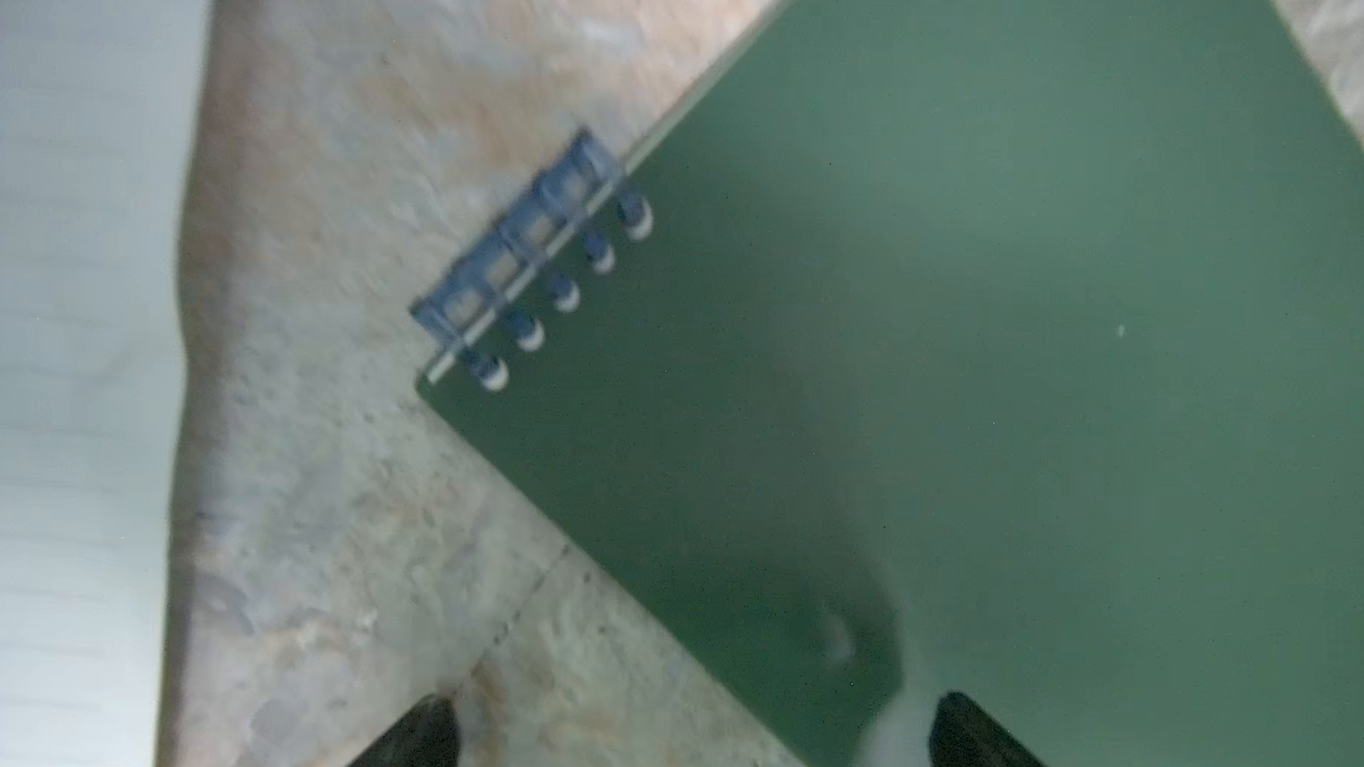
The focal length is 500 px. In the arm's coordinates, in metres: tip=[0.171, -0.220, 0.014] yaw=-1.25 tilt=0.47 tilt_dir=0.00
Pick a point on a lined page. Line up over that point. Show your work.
Lined page: at (94, 37)
Going straight down, the gripper lands at: (685, 687)
Error right in the image ≈ -0.100 m
Error up in the image ≈ 0.113 m
Image right, in the arm's axes = (cos(yaw), sin(yaw)) = (cos(-1.25), sin(-1.25)) = (0.315, -0.949)
Image up, in the arm's axes = (-sin(yaw), cos(yaw)) = (0.949, 0.315)
Move = error right × image right + error up × image up = -0.100 × (0.315, -0.949) + 0.113 × (0.949, 0.315) = (0.076, 0.130) m
Goal = tip + move = (0.171, -0.220) + (0.076, 0.130) = (0.247, -0.090) m
Length of the move = √(0.076² + 0.130²) = 0.151 m
Lined up before the move (within 0.02 m)? 0.151 ≥ 0.02, so no
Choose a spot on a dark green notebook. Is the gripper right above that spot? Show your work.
Dark green notebook: at (973, 412)
Going straight down, the gripper lands at: (685, 687)
Error right in the image ≈ 0.065 m
Error up in the image ≈ 0.053 m
Image right, in the arm's axes = (cos(yaw), sin(yaw)) = (cos(-1.25), sin(-1.25)) = (0.315, -0.949)
Image up, in the arm's axes = (-sin(yaw), cos(yaw)) = (0.949, 0.315)
Move = error right × image right + error up × image up = 0.065 × (0.315, -0.949) + 0.053 × (0.949, 0.315) = (0.071, -0.045) m
Goal = tip + move = (0.171, -0.220) + (0.071, -0.045) = (0.242, -0.265) m
Length of the move = √(0.071² + (-0.045)²) = 0.084 m
Lined up (within 0.02 m)? 0.084 ≥ 0.02, so no
